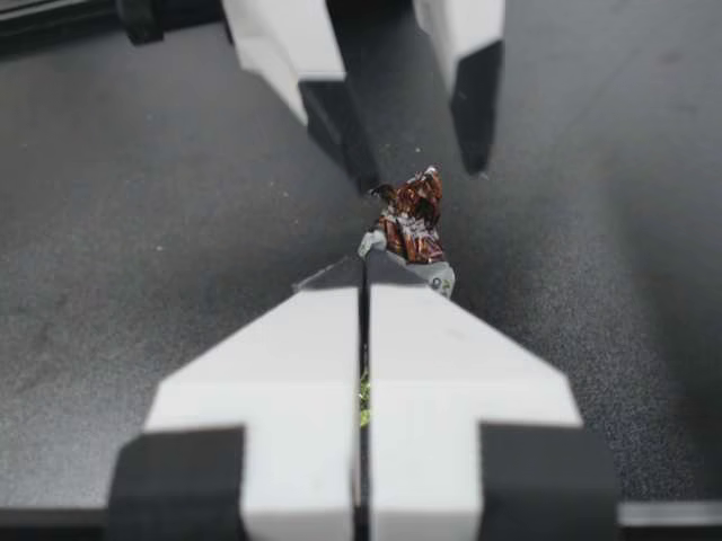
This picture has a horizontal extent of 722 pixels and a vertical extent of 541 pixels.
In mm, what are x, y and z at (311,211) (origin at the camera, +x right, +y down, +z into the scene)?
(-27, -41, 422)

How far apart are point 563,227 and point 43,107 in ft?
1.204

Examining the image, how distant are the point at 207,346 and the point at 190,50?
9.45 inches

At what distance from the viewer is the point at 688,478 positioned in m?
0.312

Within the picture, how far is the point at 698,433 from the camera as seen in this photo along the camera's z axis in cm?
32.1

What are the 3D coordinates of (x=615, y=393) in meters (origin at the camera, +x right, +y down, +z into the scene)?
(0.121, 0.053, 0.337)

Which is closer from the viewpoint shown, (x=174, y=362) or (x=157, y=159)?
(x=174, y=362)

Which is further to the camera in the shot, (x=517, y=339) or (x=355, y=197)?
(x=355, y=197)

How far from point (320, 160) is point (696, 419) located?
9.89 inches

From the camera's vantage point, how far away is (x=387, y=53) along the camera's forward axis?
1.567 ft

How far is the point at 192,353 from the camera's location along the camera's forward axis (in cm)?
38.7

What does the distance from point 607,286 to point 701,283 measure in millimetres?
45

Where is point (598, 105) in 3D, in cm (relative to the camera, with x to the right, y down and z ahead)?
(14.3, -10.5, 42.6)

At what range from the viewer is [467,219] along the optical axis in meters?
0.401

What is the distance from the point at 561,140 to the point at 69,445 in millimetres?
319

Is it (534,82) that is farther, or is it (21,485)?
(534,82)

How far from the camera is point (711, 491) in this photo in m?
0.308

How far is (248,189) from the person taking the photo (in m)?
0.439

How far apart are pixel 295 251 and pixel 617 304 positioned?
0.576ft

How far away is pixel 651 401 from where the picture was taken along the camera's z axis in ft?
1.090

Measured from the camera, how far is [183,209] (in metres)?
0.440
